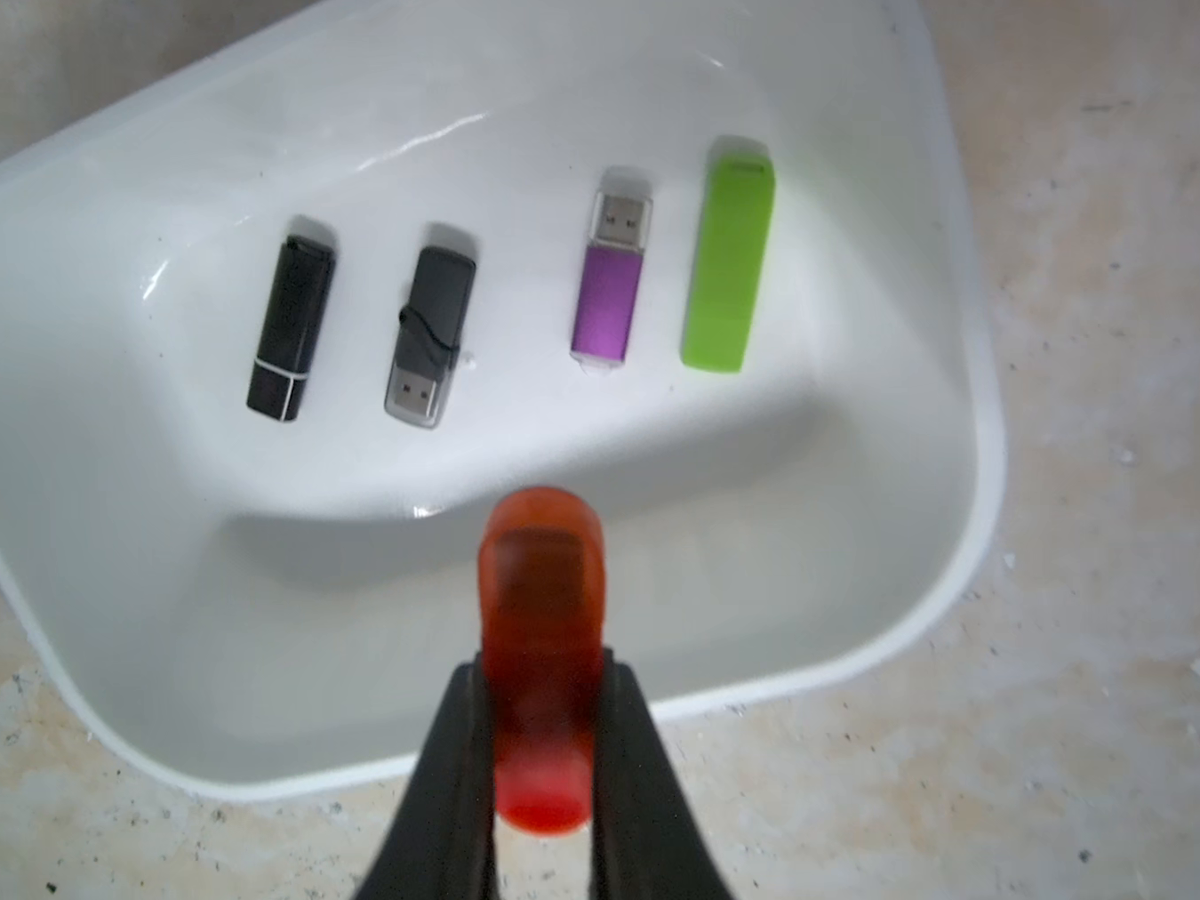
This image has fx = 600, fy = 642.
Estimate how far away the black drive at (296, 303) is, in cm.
18.9
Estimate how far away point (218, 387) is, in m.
0.211
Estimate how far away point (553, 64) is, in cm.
17.2
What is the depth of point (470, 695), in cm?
7.4
